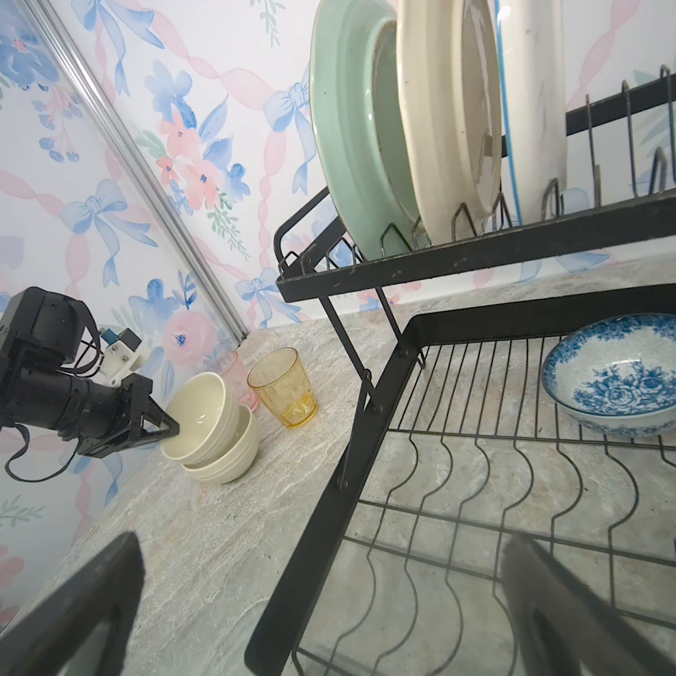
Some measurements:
1. To get my fingers lined up with the blue-patterned bowl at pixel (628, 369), which way and how far do I move sideways?
a. right 28 cm
b. left 28 cm
a
2. Is the dish rack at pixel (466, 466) sitting left or right of the fingertips?
a. right
b. left
a
3. Tool tip moves 11 cm along its heading. Still short of the dish rack afterwards?
a. Yes
b. No
a
4. What's the depth to the blue-patterned bowl?
a. 34 cm
b. 20 cm
a
